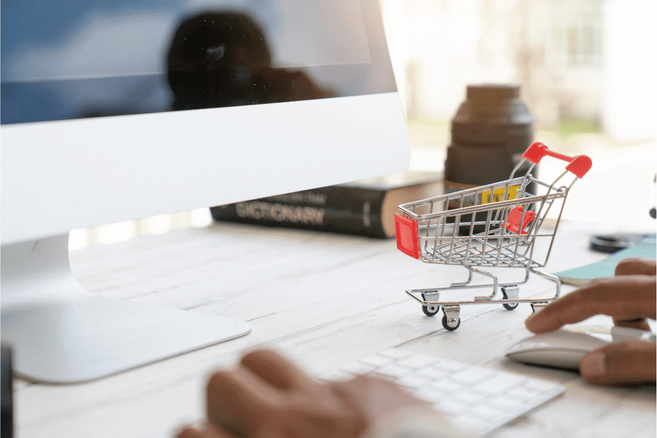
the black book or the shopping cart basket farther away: The black book.
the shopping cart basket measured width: 8.6 centimetres.
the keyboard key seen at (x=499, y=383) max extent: 2.5 centimetres.
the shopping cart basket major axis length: 13.7 centimetres.
